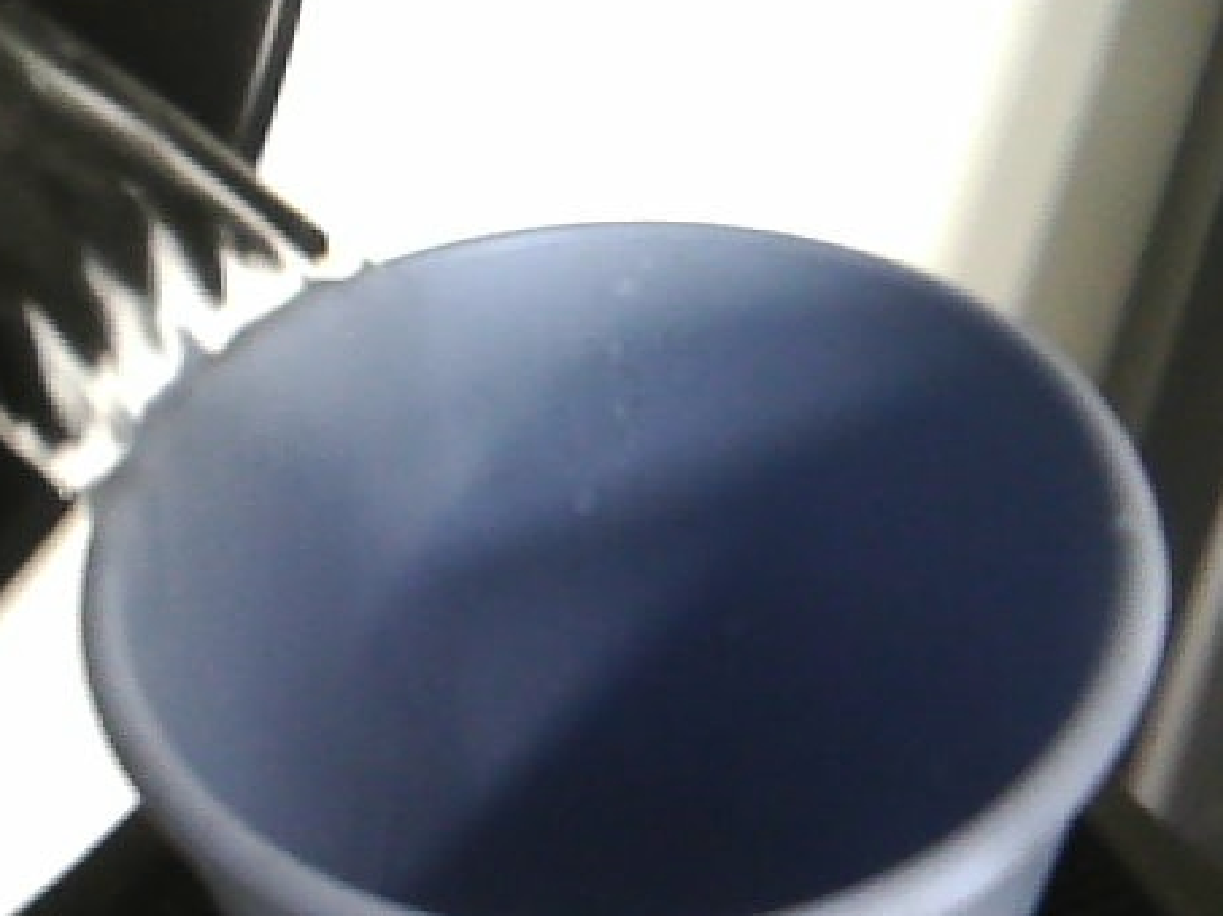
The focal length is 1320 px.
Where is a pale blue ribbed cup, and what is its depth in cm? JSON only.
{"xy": [627, 628], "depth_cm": 14.7}
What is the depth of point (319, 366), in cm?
11.9
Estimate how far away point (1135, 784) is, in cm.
31.4
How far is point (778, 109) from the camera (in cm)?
38.7
